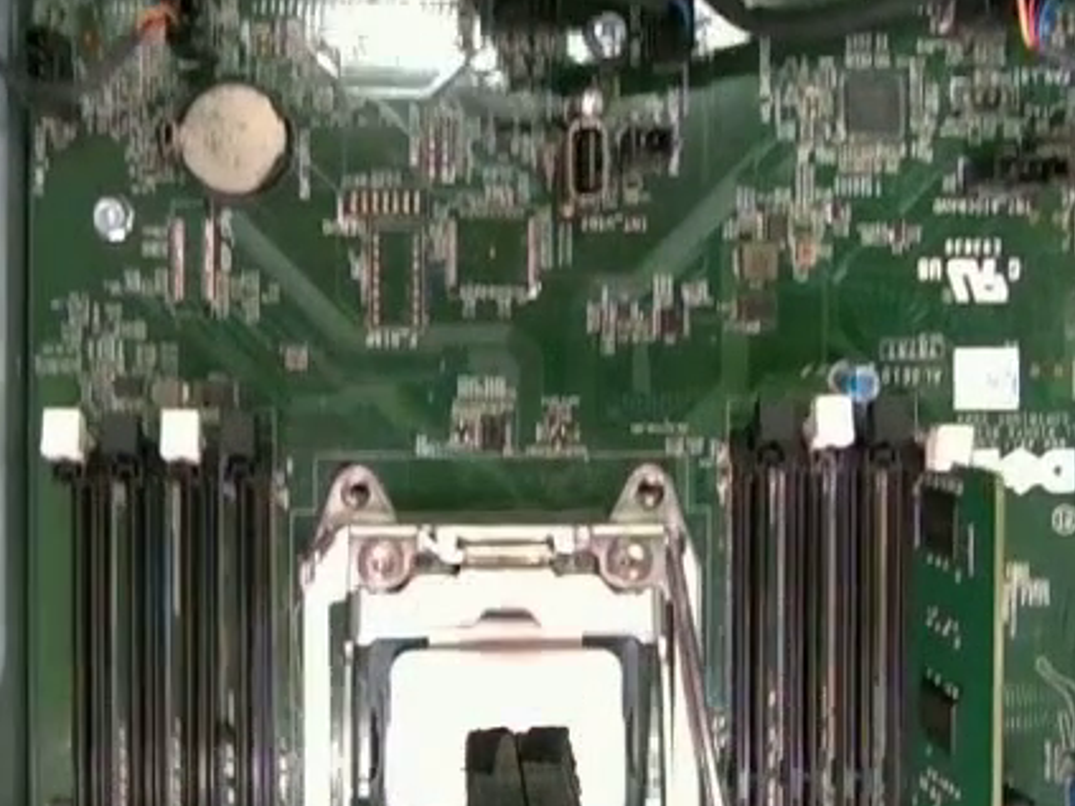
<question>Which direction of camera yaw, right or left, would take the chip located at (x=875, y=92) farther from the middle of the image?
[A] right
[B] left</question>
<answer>B</answer>
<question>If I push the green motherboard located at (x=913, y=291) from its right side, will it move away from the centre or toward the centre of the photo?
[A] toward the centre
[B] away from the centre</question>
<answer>A</answer>
